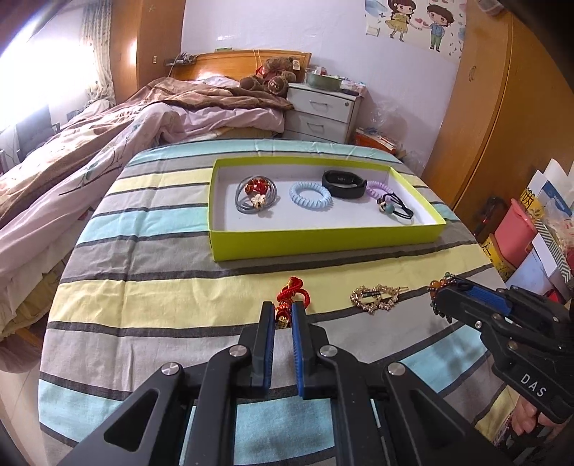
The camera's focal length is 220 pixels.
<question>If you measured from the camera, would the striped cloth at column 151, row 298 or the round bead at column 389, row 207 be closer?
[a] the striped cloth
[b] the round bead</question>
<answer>[a]</answer>
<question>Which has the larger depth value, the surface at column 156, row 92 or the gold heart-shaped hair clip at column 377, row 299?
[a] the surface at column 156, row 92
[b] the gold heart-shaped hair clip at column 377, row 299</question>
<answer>[a]</answer>
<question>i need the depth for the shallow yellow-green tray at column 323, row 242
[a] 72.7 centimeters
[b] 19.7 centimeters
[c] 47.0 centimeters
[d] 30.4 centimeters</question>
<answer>[b]</answer>
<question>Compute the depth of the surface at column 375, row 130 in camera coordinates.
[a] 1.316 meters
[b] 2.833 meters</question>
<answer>[a]</answer>
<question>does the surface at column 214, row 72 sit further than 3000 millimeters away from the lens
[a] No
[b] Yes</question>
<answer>[a]</answer>
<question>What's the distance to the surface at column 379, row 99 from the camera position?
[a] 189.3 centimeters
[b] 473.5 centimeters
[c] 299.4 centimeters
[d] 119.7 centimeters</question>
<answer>[d]</answer>
